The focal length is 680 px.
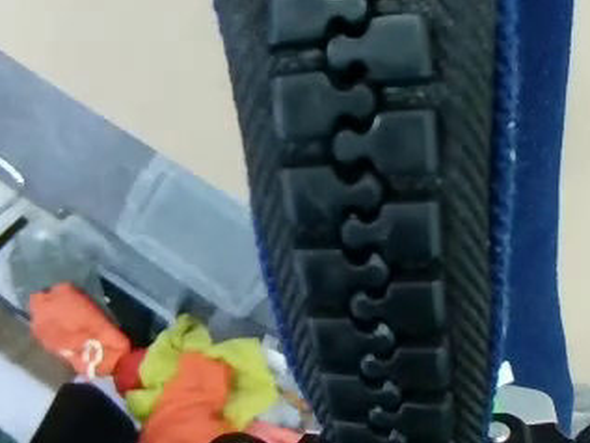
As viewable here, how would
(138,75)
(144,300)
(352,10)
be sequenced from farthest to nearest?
1. (144,300)
2. (138,75)
3. (352,10)

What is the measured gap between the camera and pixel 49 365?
1788mm

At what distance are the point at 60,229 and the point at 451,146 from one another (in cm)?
169.7

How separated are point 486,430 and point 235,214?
151.6 centimetres

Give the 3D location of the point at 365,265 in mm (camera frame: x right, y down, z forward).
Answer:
(6, 4, 60)

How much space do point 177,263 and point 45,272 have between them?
1.115 feet

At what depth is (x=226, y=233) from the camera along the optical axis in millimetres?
1612

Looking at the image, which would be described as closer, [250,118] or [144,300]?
[250,118]

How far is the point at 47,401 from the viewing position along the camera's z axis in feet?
6.066

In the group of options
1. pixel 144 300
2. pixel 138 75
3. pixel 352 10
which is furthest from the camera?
pixel 144 300

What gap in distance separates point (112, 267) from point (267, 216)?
64.25 inches

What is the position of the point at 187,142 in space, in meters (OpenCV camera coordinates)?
(-0.075, -0.054, 0.464)

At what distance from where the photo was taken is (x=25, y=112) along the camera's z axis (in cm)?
157.3

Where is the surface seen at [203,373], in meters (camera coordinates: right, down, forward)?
(-0.220, 0.360, 1.572)

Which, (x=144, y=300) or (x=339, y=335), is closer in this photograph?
(x=339, y=335)

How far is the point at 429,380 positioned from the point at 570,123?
0.382 m

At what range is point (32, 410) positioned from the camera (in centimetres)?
190.0

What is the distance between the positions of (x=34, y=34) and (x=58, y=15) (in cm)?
2.6

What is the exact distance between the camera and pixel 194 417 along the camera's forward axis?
5.146ft

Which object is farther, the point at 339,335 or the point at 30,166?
the point at 30,166

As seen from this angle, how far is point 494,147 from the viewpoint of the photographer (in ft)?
0.196

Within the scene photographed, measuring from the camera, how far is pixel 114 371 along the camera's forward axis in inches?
64.44

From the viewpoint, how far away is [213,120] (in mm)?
452
